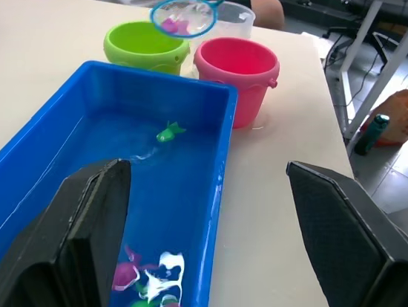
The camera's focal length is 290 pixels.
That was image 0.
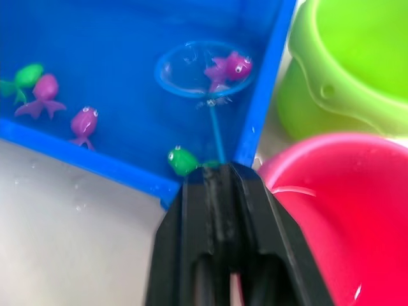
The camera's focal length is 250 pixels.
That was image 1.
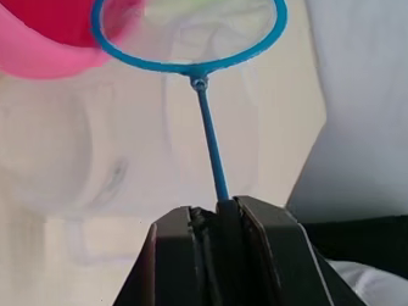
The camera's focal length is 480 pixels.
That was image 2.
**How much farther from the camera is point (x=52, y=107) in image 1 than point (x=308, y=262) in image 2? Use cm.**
12.5

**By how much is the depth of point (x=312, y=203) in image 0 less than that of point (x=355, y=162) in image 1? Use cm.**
5.0

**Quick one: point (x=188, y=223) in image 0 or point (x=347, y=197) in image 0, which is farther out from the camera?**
point (x=188, y=223) in image 0

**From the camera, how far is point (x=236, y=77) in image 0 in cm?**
33.9

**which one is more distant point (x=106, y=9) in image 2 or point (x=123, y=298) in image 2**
point (x=106, y=9) in image 2

